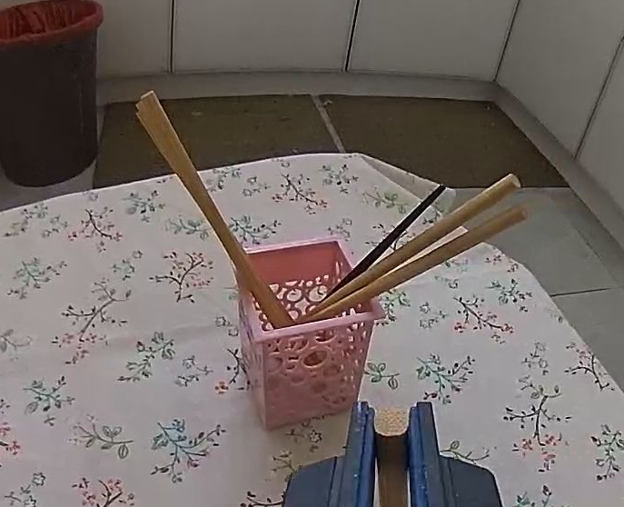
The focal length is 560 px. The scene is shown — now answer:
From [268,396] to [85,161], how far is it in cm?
85.0

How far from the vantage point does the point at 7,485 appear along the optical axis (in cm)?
31.3

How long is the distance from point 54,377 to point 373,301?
0.247 m

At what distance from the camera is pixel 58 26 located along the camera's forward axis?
976mm

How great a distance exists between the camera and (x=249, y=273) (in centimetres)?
32.8

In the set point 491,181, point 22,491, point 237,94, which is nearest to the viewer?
point 22,491

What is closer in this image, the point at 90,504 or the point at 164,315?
the point at 90,504

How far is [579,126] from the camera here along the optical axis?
1.073m

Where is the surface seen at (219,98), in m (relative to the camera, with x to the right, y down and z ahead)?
(-0.224, -0.362, 1.277)

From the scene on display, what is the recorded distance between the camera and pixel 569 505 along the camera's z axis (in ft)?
1.099

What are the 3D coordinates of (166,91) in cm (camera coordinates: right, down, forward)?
(-34.4, -37.4, 123.9)

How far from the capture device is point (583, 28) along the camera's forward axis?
100.8cm

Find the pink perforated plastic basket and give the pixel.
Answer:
[309, 343]

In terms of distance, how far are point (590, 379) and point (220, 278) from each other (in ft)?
1.075

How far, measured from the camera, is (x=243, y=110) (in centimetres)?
124.8

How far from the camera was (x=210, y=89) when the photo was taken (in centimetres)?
126.4

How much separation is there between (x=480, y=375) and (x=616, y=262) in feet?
2.419

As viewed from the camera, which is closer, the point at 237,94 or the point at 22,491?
the point at 22,491
